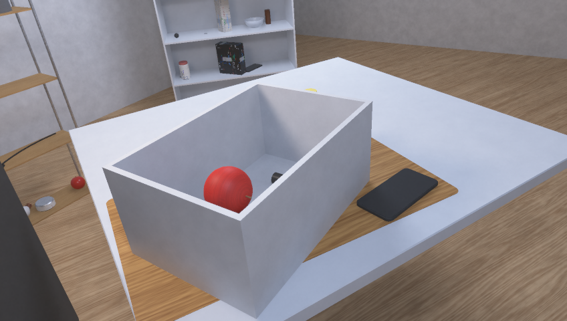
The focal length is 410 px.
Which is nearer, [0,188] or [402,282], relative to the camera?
[0,188]

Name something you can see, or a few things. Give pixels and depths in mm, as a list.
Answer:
- phone [396,194]: 757 mm

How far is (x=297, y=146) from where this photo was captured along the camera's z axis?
871 millimetres

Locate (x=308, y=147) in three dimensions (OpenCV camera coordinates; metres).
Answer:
(0.052, -0.027, 0.854)

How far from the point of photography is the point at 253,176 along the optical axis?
0.857 m

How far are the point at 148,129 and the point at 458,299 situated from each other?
1126 millimetres

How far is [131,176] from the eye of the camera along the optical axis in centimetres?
57.0

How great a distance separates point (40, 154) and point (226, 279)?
1.662m

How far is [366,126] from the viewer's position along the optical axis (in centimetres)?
73.3

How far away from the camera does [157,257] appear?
637 mm

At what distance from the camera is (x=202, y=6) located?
2.641m

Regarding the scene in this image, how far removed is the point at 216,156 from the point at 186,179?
8.5 cm

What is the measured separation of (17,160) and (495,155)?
6.170 feet

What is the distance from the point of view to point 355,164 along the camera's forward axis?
28.81 inches

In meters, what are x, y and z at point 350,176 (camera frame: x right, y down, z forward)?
(0.118, 0.028, 0.723)

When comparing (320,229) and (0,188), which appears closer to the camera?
(320,229)

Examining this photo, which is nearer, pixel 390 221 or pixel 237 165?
pixel 390 221

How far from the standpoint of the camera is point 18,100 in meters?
2.473
